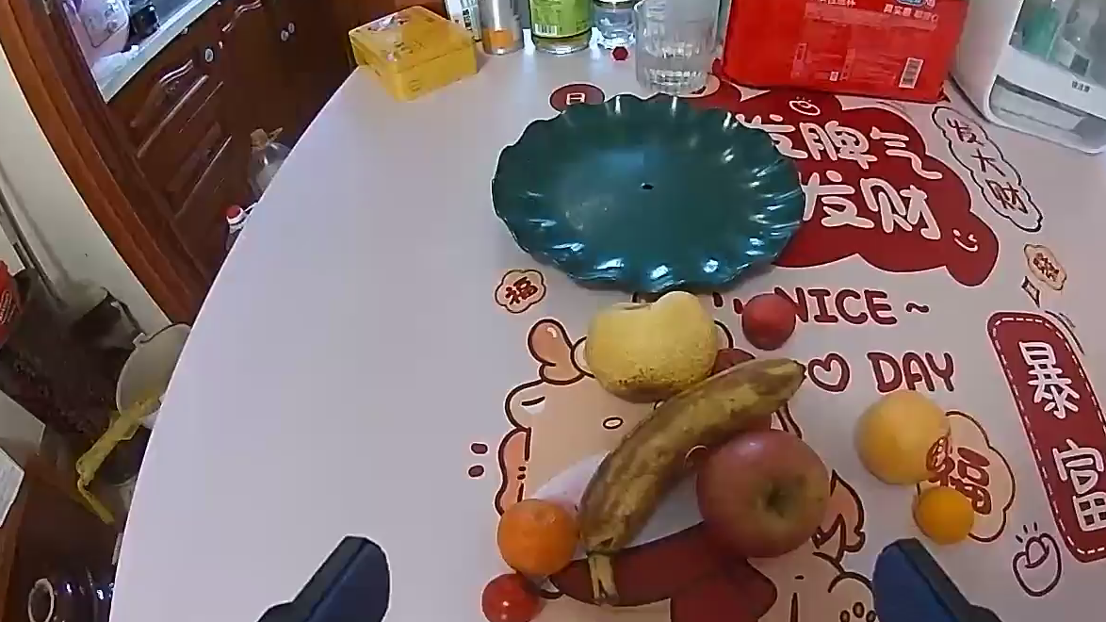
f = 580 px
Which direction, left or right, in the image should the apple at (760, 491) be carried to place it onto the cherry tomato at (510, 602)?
left
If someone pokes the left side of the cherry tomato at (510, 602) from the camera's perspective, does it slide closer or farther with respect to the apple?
closer
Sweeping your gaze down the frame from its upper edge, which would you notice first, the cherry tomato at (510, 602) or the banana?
the banana
